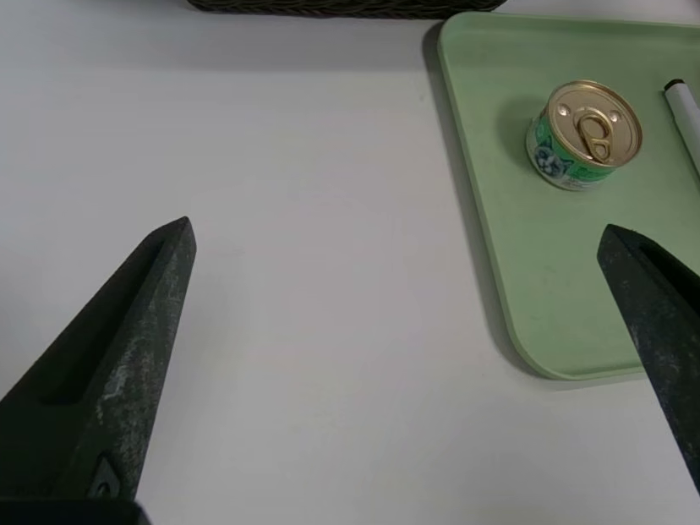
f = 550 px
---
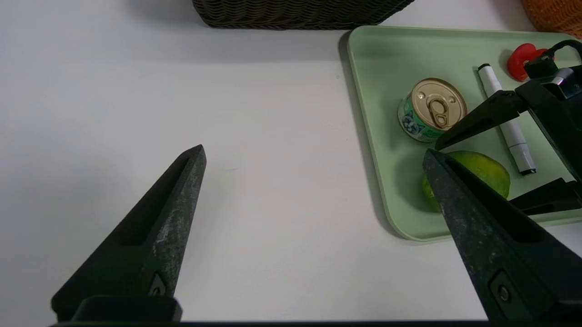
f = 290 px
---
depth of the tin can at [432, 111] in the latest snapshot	0.31 metres
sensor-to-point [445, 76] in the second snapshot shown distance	0.38 metres
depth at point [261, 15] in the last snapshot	0.32 metres
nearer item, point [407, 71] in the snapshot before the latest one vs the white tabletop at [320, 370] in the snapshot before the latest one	the white tabletop at [320, 370] in the snapshot before the latest one
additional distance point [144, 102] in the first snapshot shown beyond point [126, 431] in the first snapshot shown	0.24 metres
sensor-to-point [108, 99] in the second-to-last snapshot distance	0.32 metres
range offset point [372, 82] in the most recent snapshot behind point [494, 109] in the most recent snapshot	0.11 metres
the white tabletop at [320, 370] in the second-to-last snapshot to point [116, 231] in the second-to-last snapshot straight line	0.13 metres
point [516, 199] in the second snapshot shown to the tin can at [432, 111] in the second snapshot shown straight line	0.12 metres
